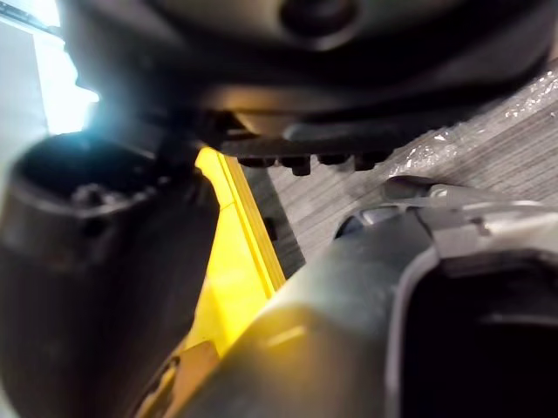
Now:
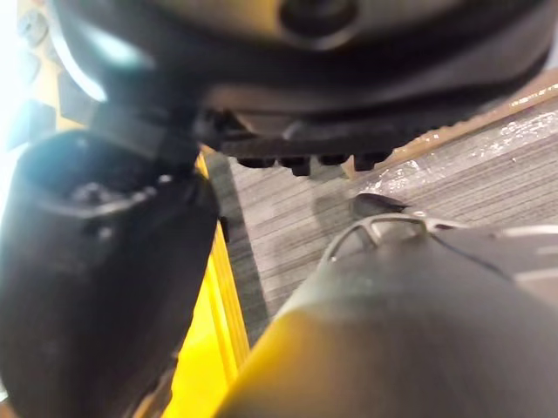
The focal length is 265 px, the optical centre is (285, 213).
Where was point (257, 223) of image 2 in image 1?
[299, 219]
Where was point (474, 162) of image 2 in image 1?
[508, 125]
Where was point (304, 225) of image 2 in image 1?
[341, 215]
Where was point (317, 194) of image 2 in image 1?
[348, 185]
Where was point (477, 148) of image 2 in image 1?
[509, 109]
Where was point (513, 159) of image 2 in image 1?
[552, 114]
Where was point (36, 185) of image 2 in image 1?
on the gripper
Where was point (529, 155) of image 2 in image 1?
out of view
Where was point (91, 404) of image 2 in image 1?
on the gripper
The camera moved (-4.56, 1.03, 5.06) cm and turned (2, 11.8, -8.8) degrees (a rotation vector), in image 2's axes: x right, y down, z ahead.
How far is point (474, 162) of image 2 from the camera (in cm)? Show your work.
Same point in image 1: (508, 125)
Lens distortion: small
Corrected for the turn = (508, 125) rotated by (-2, -11.8, 8.8) degrees = (435, 172)
Disparity in x = 435 - 474 = -39 px
Pixels from centre = 435 - 285 = 150 px
Depth = (focal length * move right - pixels from centre * move ahead) / disparity = (265 * (-4.56) - 150 * 5.06) / (-39) = (-1208.4 - 759) / (-39) = -1967.4 / (-39) = 50.4 cm
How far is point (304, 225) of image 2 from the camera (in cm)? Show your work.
Same point in image 1: (341, 215)
Lens distortion: small
Corrected for the turn = (341, 215) rotated by (-2, -11.8, 8.8) degrees = (284, 228)
Disparity in x = 284 - 304 = -20 px
Pixels from centre = 284 - 285 = -1 px
Depth = (focal length * move right - pixels from centre * move ahead) / disparity = (265 * (-4.56) - (-1) * 5.06) / (-20) = (-1208.4 - (-5.06)) / (-20) = -1203.34 / (-20) = 60.2 cm
